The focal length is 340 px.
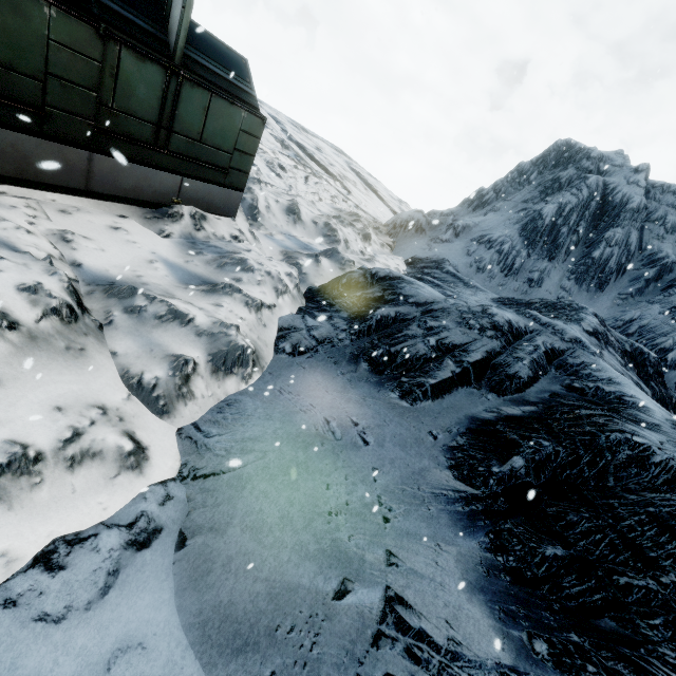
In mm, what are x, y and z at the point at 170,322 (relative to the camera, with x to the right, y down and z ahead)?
(-2432, -222, 4910)

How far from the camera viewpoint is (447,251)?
19750 millimetres

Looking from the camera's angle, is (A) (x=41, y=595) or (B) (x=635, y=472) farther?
(B) (x=635, y=472)

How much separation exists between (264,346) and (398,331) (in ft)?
9.45

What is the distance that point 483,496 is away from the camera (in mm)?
4430

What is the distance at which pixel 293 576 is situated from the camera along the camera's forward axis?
10.7 ft

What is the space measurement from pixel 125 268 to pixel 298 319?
318cm

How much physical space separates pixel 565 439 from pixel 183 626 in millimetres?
5206

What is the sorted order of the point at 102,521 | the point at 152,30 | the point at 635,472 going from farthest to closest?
the point at 152,30, the point at 635,472, the point at 102,521

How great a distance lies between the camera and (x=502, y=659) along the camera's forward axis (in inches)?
113

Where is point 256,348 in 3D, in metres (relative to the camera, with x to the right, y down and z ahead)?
(-1.41, 0.17, 5.81)

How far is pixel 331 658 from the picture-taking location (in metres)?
2.78

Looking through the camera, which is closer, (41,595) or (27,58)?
(41,595)

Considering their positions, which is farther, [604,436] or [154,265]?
[154,265]

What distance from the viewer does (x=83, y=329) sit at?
165 inches

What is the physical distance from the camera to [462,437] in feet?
17.7

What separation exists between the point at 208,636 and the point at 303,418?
2.60m

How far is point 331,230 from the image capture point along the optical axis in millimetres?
13758

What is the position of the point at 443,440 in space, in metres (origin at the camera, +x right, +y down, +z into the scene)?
(1.65, 1.62, 5.32)

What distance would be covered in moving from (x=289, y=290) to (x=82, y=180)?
4255mm

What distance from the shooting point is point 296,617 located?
300cm

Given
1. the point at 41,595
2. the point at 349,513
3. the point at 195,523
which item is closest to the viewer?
the point at 41,595

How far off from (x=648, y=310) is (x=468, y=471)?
17839 millimetres
